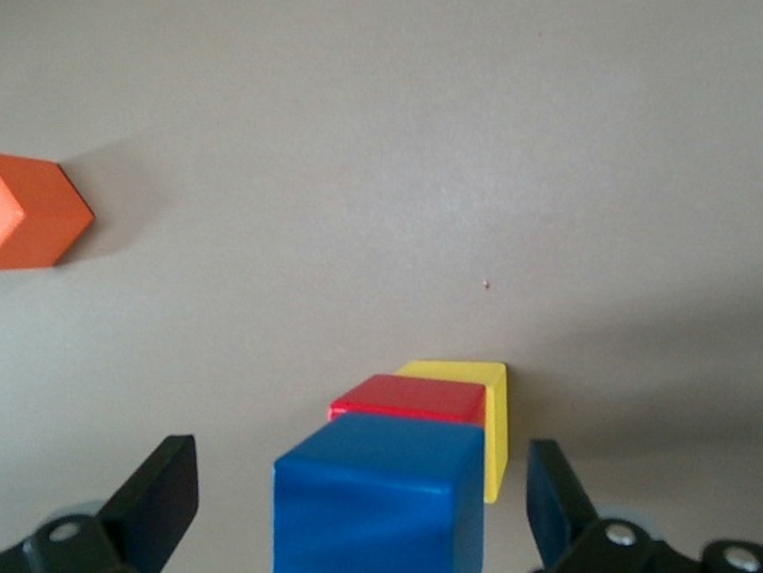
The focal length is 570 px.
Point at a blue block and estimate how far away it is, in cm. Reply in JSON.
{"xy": [382, 508], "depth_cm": 13.9}
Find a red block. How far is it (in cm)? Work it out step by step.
Pixel: (408, 400)
Edge pixels: (340, 397), (484, 402)
Size in pixels = √((484 - 340)² + (402 - 397)²) = 144 px
True size ≈ 5.3 cm
Depth = focal length × true size / size in pixels = 570 × 5.3 / 144 = 21.0 cm
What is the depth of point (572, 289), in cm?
27.1
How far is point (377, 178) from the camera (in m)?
0.299
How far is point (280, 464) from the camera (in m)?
0.147
